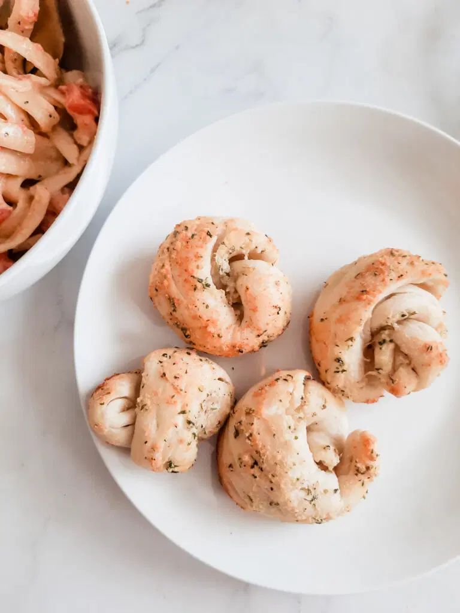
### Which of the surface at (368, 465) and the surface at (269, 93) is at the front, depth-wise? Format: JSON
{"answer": "surface at (368, 465)"}

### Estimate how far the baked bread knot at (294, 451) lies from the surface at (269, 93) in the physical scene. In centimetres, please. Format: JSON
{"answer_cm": 18.5}

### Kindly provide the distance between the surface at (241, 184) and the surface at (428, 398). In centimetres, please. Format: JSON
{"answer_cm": 13.5}

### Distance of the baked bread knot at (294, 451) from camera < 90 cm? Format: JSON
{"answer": true}

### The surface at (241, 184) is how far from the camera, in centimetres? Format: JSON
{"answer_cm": 44.6}

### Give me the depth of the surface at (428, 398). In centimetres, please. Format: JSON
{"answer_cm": 44.1}

